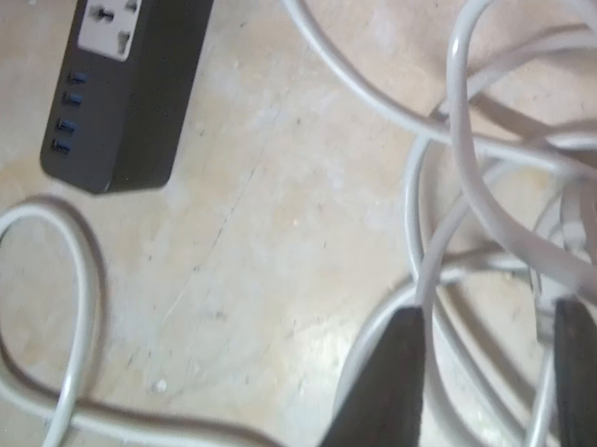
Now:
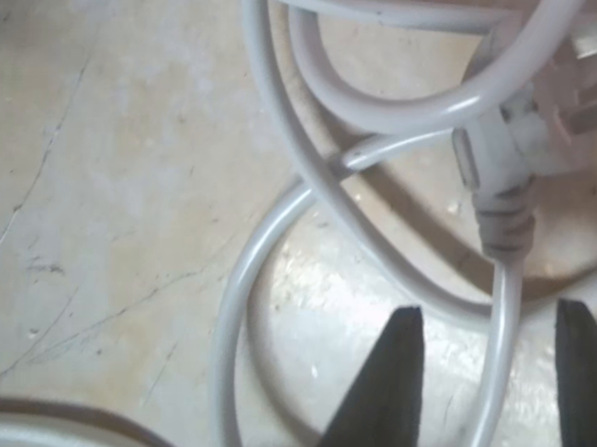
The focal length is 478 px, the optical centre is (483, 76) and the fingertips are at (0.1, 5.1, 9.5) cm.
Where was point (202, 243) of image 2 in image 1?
[329, 297]
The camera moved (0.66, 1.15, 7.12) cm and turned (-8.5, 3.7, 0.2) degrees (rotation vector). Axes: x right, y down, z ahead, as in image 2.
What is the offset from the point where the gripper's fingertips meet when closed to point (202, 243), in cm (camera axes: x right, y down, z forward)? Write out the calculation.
Same point in image 1: (329, 297)
Lens distortion: small
With the camera's turn undone = (329, 297) rotated by (8.5, -3.7, -0.2) degrees = (304, 220)
Parallax in x = 304 - 202 = 102 px
Pixels from centre = 304 - 483 = -179 px
Depth = (focal length * move right - pixels from centre * move ahead) / parallax = (478 * 0.66 - (-179) * 7.12) / 102 = (315.48 - (-1274.48)) / 102 = 1589.96 / 102 = 15.6 cm
Right of the camera: about -9.3 cm
Down from the camera: about 5.1 cm
Offset = (right, down, depth) - fingertips = (-9.3, 5.1, 15.6) - (0.1, 5.1, 9.5) = (-9.4, 0.0, 6.1) cm
Is that point where the fingertips would close? no
